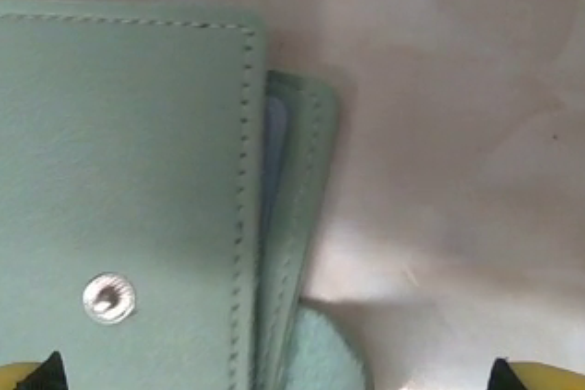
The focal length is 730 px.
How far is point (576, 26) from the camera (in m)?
0.115
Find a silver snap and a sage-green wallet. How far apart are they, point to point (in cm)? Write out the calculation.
Silver snap: pixel (107, 300), depth ≈ 13.5 cm
Sage-green wallet: pixel (119, 176), depth ≈ 13.0 cm
Difference across the image ≈ 2.3 cm
Depth difference = 13.5 - 13.0 = 0.5 cm
Straight-line distance = √(difference across the image² + depth difference²) = √(2.3² + 0.5²) = 2.4 cm
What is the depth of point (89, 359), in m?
0.137
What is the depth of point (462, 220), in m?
0.124
